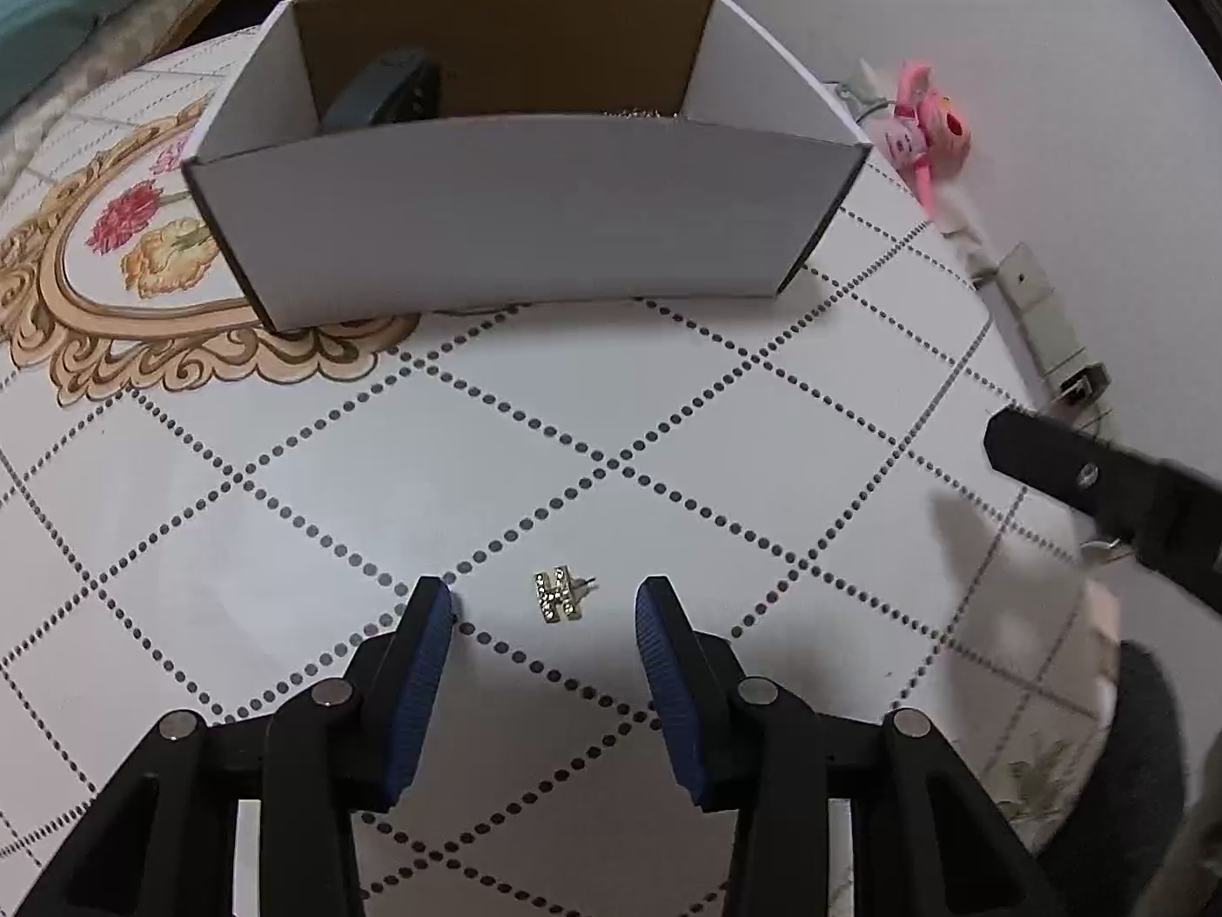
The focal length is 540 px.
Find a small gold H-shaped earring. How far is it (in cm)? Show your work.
Position in the image: (560, 596)
Edge pixels: (537, 600), (592, 587)
Size in the image = √((592 − 537)² + (600 − 587)²) = 57 px
Actual size ≈ 1.4 cm
Depth = focal length × actual size / size in the image = 540 × 1.4 / 57 = 13.3 cm
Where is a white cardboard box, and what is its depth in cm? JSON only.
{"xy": [527, 208], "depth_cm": 12.6}
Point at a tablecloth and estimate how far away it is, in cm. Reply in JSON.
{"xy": [187, 522], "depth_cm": 13.0}
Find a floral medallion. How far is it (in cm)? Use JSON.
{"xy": [126, 269], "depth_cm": 16.4}
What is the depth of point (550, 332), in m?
0.162
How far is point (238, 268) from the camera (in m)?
0.125
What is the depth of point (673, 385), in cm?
15.8
